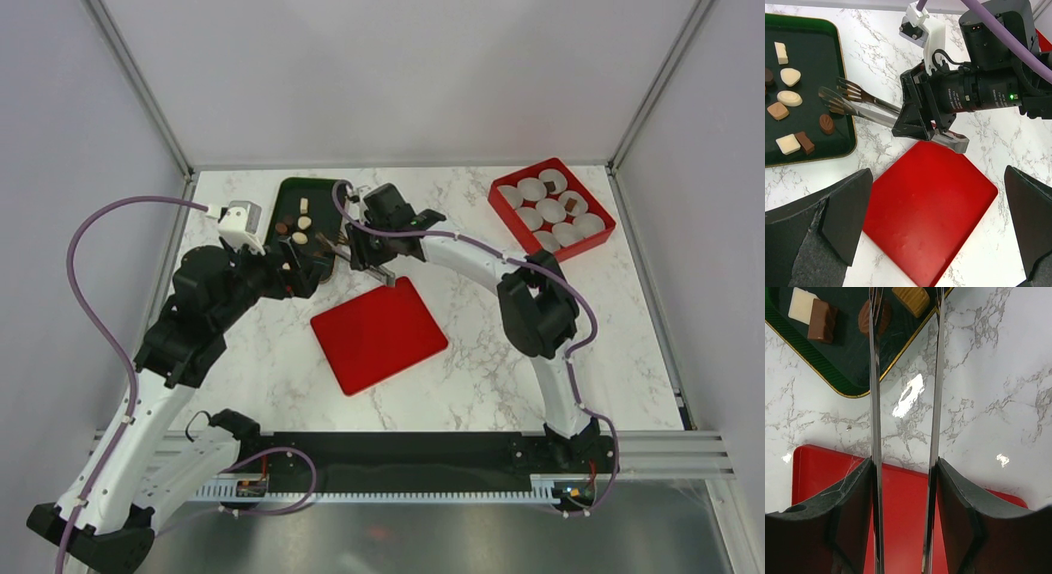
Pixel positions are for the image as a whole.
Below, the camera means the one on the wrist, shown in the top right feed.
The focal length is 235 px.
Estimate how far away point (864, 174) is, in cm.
13.5
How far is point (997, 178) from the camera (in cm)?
53.1
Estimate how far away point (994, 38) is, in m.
0.23
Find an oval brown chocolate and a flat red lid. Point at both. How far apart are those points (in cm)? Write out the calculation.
Oval brown chocolate: pixel (827, 124), depth ≈ 41.7 cm
Flat red lid: pixel (930, 209), depth ≈ 44.4 cm
Difference in the image plane ≈ 24.3 cm
Depth difference = 44.4 - 41.7 = 2.7 cm
Distance = √(difference in the image plane² + depth difference²) = √(24.3² + 2.7²) = 24.4 cm
